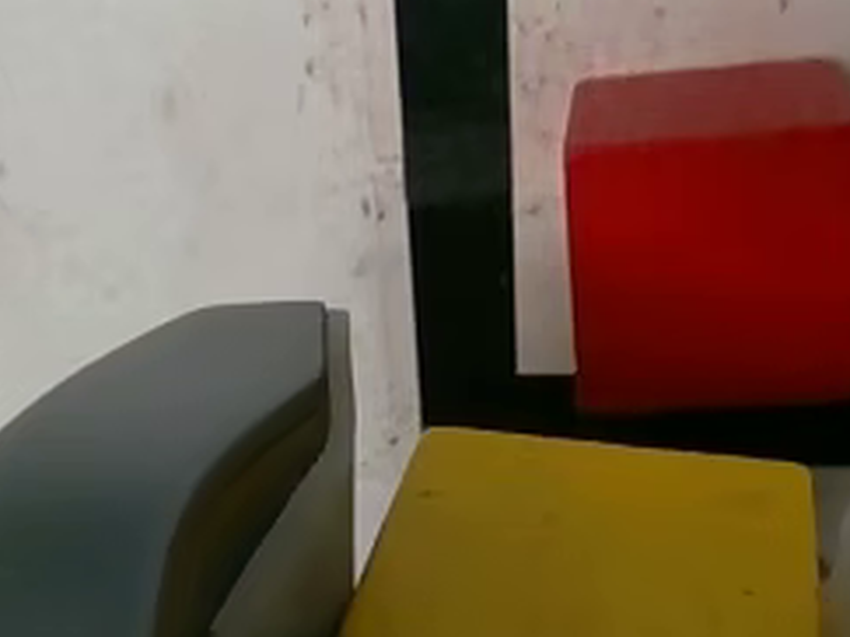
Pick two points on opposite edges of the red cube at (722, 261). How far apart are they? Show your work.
Physical size ≈ 5.0 cm
Endpoints: (713, 72), (729, 404)
Size in the image = sqrt((729 - 713)^2 + (404 - 72)^2) = 332 px
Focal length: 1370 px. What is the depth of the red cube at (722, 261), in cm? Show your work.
Depth = focal length * physical size / size in the image = 1370 * 5.0 / 332 = 20.6 cm
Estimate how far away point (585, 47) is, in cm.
21.6
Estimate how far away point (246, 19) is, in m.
0.224
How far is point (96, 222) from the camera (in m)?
0.247
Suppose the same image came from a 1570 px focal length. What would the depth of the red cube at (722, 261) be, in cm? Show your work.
Depth = focal length * physical size / size in the image = 1570 * 5.0 / 332 = 23.6 cm
